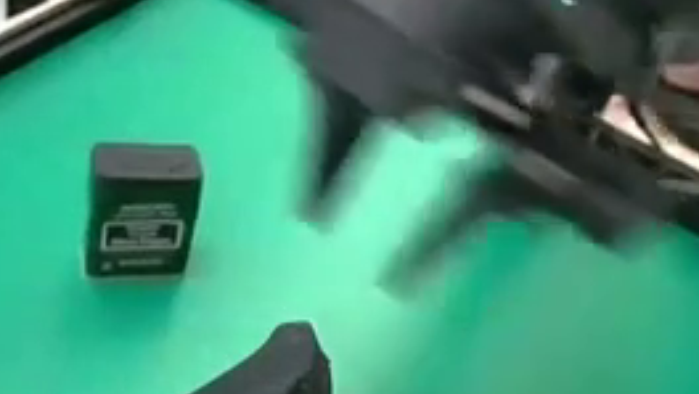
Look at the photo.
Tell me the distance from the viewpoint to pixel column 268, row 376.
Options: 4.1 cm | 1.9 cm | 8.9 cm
8.9 cm
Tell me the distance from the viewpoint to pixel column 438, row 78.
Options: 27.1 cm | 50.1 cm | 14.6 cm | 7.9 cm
27.1 cm
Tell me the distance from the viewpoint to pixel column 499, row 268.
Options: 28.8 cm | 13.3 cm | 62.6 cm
62.6 cm
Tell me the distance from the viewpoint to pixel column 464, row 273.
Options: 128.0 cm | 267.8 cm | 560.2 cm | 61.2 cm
61.2 cm
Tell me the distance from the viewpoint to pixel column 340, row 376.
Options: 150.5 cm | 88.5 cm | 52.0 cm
52.0 cm
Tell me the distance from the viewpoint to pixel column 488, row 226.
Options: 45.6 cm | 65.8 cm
65.8 cm
